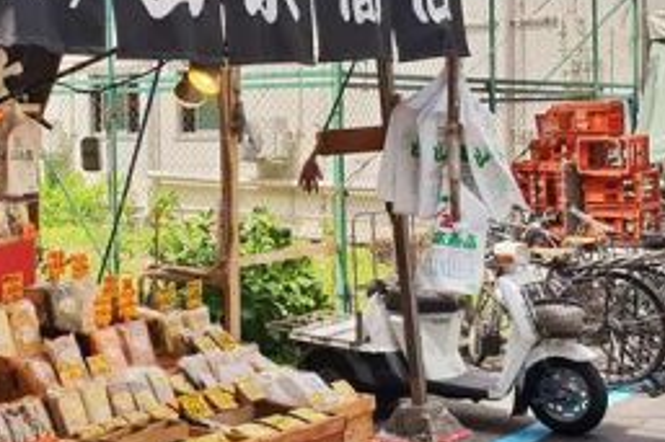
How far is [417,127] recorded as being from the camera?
24.4 feet

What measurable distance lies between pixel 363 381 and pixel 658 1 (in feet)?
36.8

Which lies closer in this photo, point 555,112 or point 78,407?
point 78,407

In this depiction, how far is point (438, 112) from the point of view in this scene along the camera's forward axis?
24.5ft

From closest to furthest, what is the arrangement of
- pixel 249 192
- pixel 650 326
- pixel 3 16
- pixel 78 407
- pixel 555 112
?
pixel 3 16
pixel 78 407
pixel 650 326
pixel 555 112
pixel 249 192

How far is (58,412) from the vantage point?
5732mm

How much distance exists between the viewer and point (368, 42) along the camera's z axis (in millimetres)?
6467

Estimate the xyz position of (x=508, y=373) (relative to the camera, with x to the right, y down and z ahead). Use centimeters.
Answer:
(129, 114, 886)

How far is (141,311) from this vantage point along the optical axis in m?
7.09

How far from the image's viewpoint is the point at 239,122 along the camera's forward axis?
8.28 m

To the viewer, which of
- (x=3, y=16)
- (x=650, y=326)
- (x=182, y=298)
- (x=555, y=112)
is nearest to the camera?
(x=3, y=16)

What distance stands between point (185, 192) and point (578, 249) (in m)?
9.96

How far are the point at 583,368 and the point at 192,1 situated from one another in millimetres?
4814

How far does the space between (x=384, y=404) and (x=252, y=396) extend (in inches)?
113

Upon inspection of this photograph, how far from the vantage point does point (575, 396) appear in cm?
882

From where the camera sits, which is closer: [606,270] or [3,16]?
[3,16]

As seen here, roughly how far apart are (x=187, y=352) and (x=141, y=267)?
275cm

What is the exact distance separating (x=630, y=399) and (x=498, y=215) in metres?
3.55

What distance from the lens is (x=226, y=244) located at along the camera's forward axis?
27.9 feet

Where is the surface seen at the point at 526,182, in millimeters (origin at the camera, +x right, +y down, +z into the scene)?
(2505, -515, 15514)

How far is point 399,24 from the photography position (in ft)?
22.2

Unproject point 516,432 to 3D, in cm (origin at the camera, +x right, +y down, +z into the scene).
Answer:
(135, 158, 889)

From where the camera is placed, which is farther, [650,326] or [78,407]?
[650,326]
